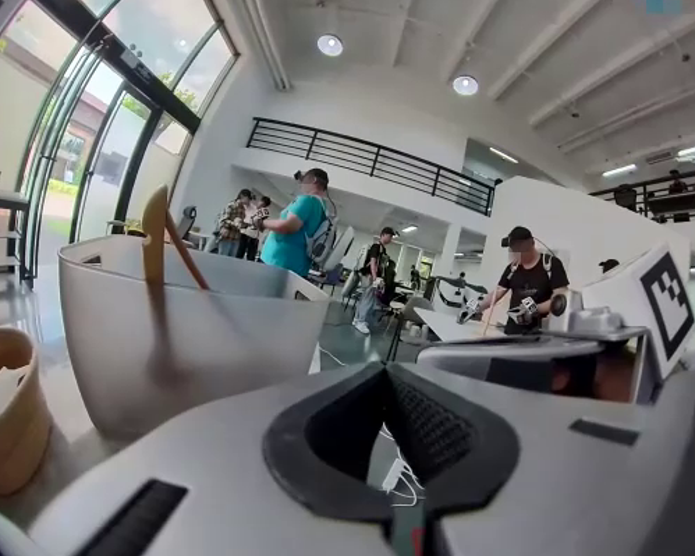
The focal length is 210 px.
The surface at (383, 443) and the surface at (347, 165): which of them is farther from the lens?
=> surface at (347, 165)
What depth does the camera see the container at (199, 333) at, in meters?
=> 0.22
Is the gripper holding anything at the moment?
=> No, nothing appears to be held between the gripper's black jaws.
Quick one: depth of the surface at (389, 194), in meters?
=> 4.45
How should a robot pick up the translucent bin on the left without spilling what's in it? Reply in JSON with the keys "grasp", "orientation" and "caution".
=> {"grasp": "pinch the rim firmly, or support the bin from both sides", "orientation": "keep it upright with the opening facing up", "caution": "avoid bumping the wooden pieces that stick out above the rim"}
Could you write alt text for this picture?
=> Wide-angle view from a gripper in a bright, white-walled hall with a balcony, where several people wearing headgear work with equipment behind a translucent bin.
